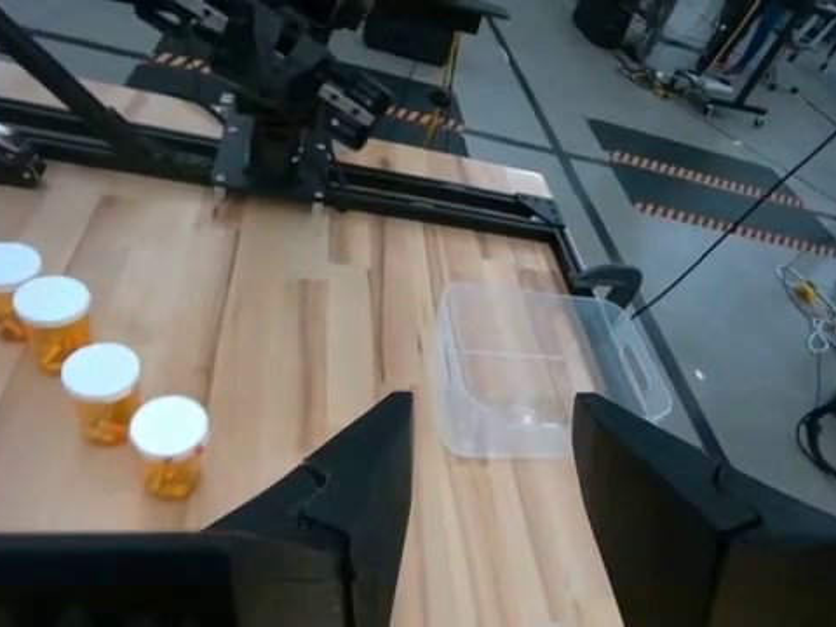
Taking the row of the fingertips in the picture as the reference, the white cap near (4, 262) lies above it.
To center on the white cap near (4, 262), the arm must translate left.
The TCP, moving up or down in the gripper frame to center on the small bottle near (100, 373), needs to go 107 mm down.
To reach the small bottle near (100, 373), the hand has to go left.
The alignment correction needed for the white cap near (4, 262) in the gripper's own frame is 331 mm left and 49 mm down.
